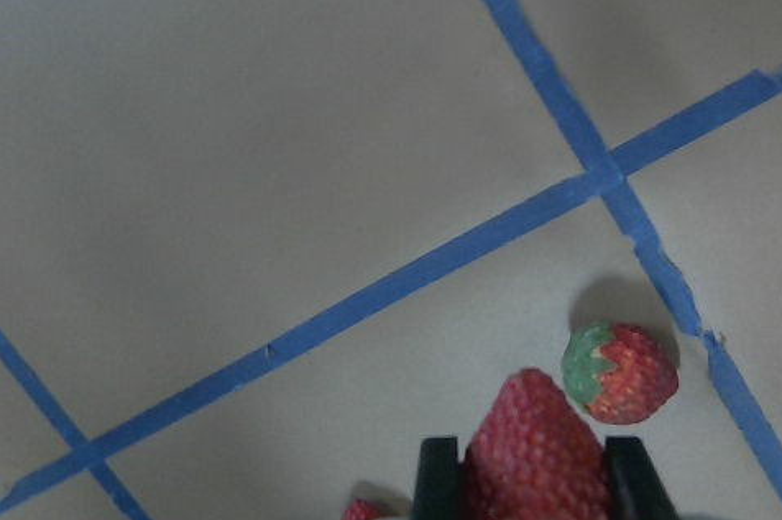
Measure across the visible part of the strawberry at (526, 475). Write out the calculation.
Real size ~ 2.6 cm
Opposite edges: (464, 475), (605, 475)
Size in pixels = 605 - 464 = 141 px
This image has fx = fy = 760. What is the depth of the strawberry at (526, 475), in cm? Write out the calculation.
Distance from the camera = focal length * real size / size in pixels = 760 * 2.6 / 141 = 14.0 cm
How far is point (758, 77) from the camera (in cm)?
21.9
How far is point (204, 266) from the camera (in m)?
0.27
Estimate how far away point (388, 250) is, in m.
0.26
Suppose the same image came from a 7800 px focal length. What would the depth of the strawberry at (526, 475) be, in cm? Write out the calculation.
Distance from the camera = focal length * real size / size in pixels = 7800 * 2.6 / 141 = 143.8 cm
